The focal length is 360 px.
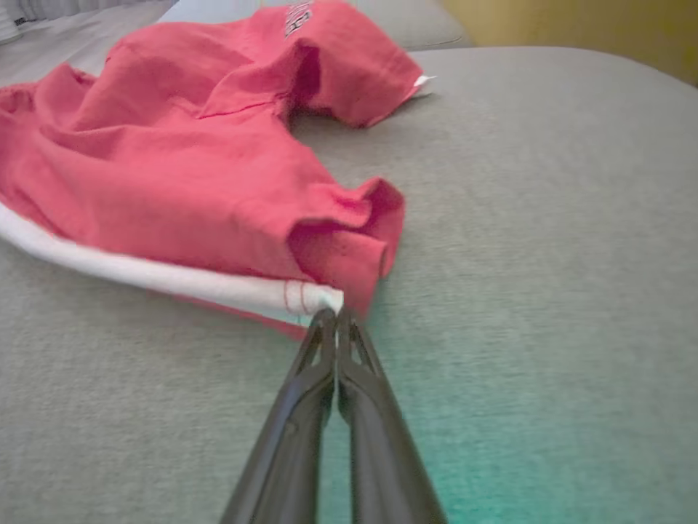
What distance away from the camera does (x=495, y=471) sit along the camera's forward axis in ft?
0.320

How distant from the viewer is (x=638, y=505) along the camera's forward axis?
0.091 m

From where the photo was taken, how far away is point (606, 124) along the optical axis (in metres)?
0.230

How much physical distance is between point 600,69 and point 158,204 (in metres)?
0.368

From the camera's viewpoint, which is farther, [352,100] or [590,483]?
[352,100]

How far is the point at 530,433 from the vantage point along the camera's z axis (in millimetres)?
104

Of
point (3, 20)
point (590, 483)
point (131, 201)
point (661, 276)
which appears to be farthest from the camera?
point (3, 20)

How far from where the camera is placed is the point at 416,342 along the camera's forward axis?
12.4 cm

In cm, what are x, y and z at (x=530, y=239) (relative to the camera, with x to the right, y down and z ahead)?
(7.7, -1.0, 15.7)

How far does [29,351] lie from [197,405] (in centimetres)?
7.0

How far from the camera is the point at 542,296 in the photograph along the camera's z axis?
5.37 inches

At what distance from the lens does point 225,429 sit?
104 mm

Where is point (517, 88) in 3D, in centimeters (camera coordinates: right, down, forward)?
(12.0, -12.4, 27.0)

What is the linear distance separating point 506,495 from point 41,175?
0.227 metres

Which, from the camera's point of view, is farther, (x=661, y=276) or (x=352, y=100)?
(x=352, y=100)

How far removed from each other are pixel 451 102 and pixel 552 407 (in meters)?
0.207

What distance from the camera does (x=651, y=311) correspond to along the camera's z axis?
13.2 centimetres

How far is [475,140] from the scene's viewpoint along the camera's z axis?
212 mm

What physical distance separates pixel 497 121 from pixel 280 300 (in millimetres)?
191

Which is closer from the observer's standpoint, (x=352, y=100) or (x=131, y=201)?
(x=131, y=201)

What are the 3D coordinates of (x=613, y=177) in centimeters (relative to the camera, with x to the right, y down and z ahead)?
(13.4, -4.3, 18.9)

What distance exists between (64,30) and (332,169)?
3.362 meters

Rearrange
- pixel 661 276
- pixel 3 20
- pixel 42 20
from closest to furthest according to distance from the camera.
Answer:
1. pixel 661 276
2. pixel 3 20
3. pixel 42 20
